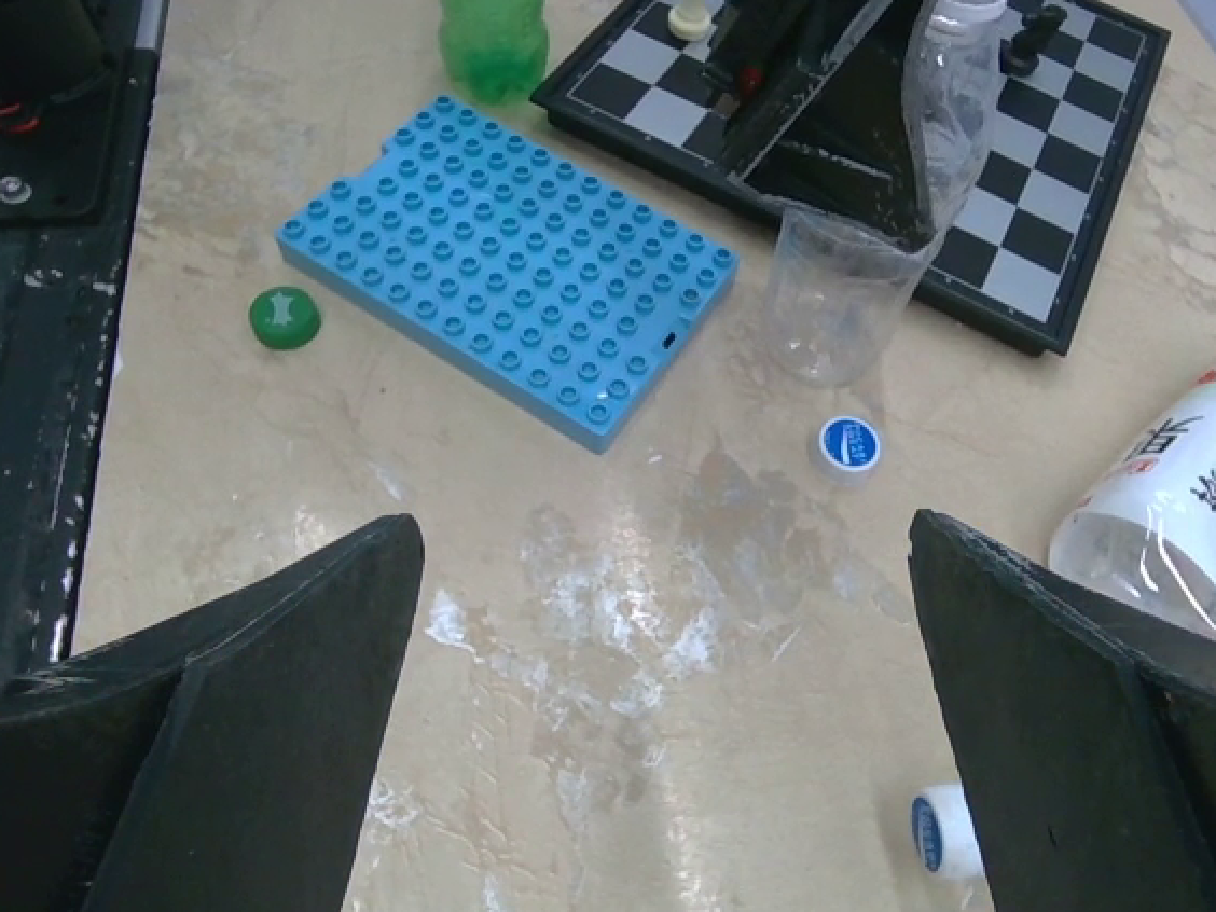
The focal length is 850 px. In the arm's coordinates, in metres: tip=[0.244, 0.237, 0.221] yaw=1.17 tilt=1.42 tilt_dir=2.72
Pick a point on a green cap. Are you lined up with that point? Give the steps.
Green cap: pixel (287, 320)
Spot straight below the gripper: (594, 754)
Offset right in the picture ≈ -0.149 m
Offset up in the picture ≈ 0.180 m
Picture right, in the arm's axes = (cos(yaw), sin(yaw)) = (cos(1.17), sin(1.17)) = (0.390, 0.921)
Picture up, in the arm's axes = (-sin(yaw), cos(yaw)) = (-0.921, 0.390)
Move = offset right × picture right + offset up × picture up = -0.149 × (0.390, 0.921) + 0.180 × (-0.921, 0.390) = (-0.224, -0.067) m
New position = tip + move = (0.244, 0.237) + (-0.224, -0.067) = (0.020, 0.170) m
Length of the move = √((-0.224)² + (-0.067)²) = 0.234 m
Lined up (within 0.02 m)? 0.234 ≥ 0.02, so no
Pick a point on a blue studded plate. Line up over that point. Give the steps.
Blue studded plate: pixel (540, 279)
Spot straight below the gripper: (594, 754)
Offset right in the picture ≈ -0.037 m
Offset up in the picture ≈ 0.208 m
Picture right, in the arm's axes = (cos(yaw), sin(yaw)) = (cos(1.17), sin(1.17)) = (0.390, 0.921)
Picture up, in the arm's axes = (-sin(yaw), cos(yaw)) = (-0.921, 0.390)
Move = offset right × picture right + offset up × picture up = -0.037 × (0.390, 0.921) + 0.208 × (-0.921, 0.390) = (-0.206, 0.047) m
New position = tip + move = (0.244, 0.237) + (-0.206, 0.047) = (0.038, 0.284) m
Length of the move = √((-0.206)² + 0.047²) = 0.211 m
Lined up to begin with (within 0.02 m)? 0.211 ≥ 0.02, so no
